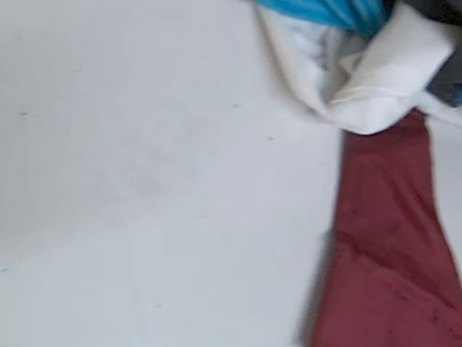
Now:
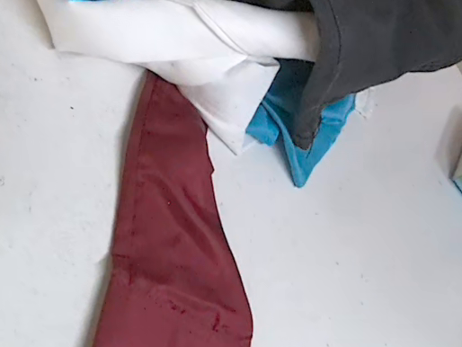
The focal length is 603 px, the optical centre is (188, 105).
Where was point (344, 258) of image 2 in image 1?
out of view
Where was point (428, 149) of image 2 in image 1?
out of view
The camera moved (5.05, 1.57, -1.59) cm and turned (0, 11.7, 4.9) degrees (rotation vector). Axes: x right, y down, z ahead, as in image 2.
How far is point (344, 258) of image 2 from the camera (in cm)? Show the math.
Match in image 1: out of view, so can't triangulate
Estimated depth ≈ 46.7 cm
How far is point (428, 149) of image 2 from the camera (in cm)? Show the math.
Match in image 1: out of view, so can't triangulate
Estimated depth ≈ 60.7 cm
